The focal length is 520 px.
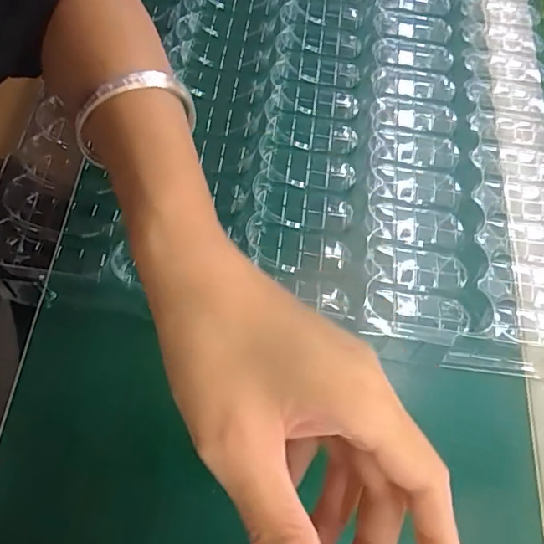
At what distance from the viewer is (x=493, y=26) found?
1.395 feet

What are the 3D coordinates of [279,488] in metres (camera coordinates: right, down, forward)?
(0.002, 0.066, 0.174)

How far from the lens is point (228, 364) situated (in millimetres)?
174

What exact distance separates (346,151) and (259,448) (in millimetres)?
255

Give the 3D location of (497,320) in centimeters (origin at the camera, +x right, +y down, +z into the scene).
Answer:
(14.2, 2.7, 34.1)

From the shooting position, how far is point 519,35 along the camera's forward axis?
428mm

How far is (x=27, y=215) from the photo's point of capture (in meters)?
0.331

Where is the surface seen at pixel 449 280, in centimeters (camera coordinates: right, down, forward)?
(11.4, 0.3, 34.7)

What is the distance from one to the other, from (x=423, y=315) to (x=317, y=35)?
23.7 cm

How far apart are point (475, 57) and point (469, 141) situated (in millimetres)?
79

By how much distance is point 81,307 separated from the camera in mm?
319

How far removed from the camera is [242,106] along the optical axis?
0.377 metres

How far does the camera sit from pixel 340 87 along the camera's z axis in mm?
394

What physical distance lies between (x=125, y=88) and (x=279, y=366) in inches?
5.69

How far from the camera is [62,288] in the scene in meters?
0.314

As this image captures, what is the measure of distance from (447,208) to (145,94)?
229 millimetres

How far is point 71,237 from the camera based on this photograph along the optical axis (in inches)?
12.83
